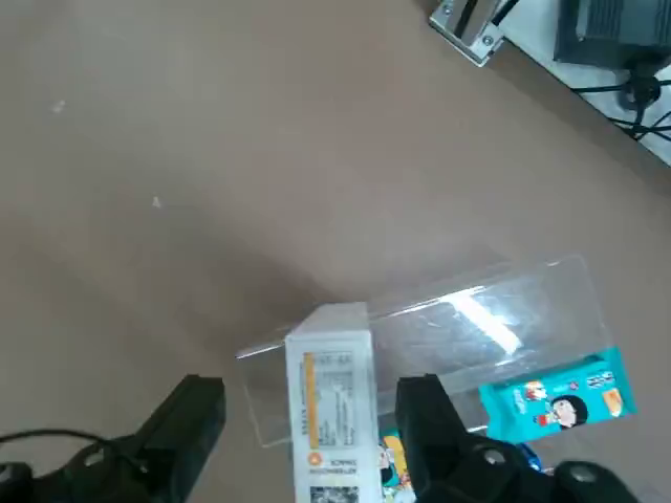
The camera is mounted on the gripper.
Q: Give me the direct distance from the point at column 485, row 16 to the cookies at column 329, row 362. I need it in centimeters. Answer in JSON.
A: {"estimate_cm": 41.6}
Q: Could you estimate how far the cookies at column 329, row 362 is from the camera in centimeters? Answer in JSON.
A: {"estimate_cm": 16.8}
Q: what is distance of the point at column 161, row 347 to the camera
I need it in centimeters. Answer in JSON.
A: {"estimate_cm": 48.3}
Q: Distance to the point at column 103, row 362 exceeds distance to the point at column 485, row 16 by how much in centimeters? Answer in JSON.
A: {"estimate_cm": 6.8}
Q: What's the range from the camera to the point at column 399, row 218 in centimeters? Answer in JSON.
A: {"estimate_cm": 47.3}
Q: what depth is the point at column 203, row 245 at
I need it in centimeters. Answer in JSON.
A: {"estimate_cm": 48.3}
